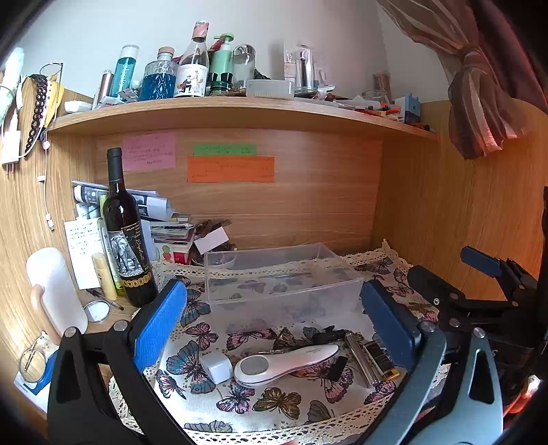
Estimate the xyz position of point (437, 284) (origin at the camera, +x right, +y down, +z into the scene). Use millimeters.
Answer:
(109, 42, 104)

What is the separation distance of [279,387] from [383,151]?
0.604 meters

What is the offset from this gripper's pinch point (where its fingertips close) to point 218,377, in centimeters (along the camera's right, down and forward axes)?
(-6.8, 15.4, 6.5)

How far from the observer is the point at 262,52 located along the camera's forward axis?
41.0cm

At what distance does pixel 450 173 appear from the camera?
0.309 meters

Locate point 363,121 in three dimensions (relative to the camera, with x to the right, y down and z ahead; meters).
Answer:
(0.141, -0.158, 0.286)

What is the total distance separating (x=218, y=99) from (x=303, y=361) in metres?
0.355

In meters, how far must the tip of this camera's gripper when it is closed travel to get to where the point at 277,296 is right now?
0.170

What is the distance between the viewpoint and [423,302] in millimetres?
344

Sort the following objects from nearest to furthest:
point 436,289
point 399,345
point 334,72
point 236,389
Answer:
point 399,345 → point 436,289 → point 236,389 → point 334,72

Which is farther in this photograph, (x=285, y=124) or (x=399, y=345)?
(x=285, y=124)

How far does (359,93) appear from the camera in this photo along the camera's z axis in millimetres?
476

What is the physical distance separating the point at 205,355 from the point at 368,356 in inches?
9.03

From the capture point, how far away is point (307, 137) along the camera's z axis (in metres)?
0.485

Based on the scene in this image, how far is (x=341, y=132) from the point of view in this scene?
17.50 inches

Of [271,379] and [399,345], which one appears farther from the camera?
[271,379]

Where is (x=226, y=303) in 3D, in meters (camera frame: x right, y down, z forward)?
(-0.065, 0.111, 0.265)

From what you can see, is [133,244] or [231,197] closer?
[133,244]

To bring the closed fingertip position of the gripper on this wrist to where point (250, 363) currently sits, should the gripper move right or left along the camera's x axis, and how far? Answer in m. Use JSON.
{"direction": "left", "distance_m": 0.028}

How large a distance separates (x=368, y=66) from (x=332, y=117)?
0.402m

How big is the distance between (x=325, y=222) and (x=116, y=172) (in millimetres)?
505

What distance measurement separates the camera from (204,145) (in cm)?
44.1

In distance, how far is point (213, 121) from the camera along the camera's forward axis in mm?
355

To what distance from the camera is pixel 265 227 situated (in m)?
0.534

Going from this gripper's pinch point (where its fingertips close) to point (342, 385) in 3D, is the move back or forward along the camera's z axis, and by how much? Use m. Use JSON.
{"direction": "forward", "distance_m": 0.068}

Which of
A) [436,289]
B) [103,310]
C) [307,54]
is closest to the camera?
[436,289]

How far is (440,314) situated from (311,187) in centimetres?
46.6
